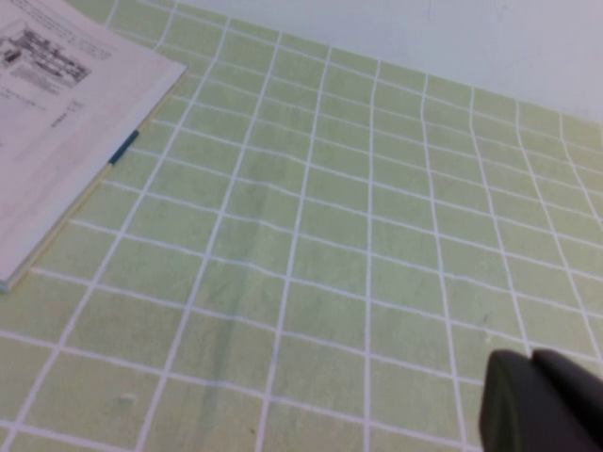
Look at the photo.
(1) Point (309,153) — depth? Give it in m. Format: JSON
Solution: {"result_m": 0.433}
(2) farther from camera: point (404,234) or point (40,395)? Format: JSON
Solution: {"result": "point (404,234)"}
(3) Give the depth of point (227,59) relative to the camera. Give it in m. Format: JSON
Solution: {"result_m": 0.501}
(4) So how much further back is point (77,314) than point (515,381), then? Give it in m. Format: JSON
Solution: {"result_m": 0.176}
